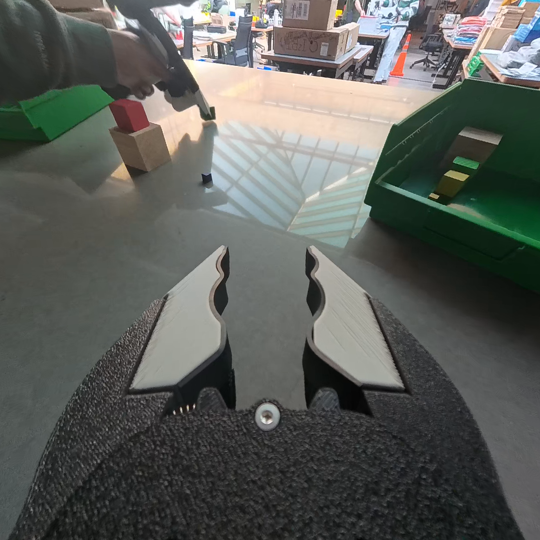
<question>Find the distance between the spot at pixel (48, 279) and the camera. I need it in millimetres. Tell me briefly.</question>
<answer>Maybe 215 mm.</answer>
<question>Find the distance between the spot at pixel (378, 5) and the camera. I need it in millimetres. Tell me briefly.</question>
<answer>Maybe 4751 mm.</answer>
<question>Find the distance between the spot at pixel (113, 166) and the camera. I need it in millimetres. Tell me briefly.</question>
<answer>Maybe 355 mm.</answer>
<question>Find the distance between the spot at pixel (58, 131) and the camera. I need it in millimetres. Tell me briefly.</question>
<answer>Maybe 414 mm.</answer>
